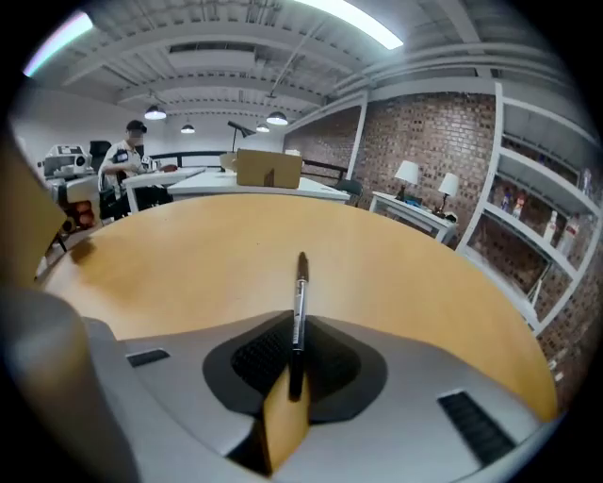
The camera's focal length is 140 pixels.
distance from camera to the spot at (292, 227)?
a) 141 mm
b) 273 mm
b) 273 mm
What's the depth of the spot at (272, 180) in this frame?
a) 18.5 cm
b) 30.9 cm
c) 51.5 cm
c) 51.5 cm
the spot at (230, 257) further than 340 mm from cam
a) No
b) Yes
a) No
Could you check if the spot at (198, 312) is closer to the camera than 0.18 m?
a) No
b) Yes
b) Yes
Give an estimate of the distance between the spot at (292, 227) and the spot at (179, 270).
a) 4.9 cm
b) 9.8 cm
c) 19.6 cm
c) 19.6 cm
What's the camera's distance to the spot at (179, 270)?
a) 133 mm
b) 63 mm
a) 133 mm
